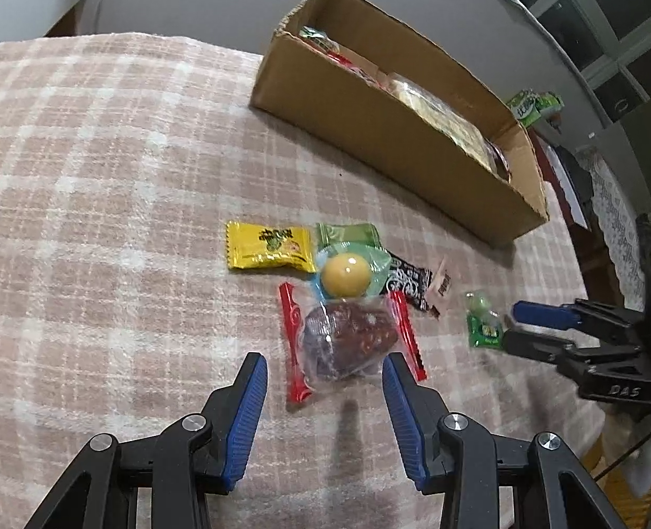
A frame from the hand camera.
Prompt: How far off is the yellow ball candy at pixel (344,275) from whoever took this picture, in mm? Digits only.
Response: 167

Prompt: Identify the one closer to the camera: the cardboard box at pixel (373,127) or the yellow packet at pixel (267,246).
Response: yellow packet

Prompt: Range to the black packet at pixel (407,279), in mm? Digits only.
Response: 197

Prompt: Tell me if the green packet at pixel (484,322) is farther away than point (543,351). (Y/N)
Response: Y

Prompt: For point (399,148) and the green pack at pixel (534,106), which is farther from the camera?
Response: green pack at pixel (534,106)

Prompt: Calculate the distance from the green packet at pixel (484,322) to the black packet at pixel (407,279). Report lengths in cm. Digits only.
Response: 8.5

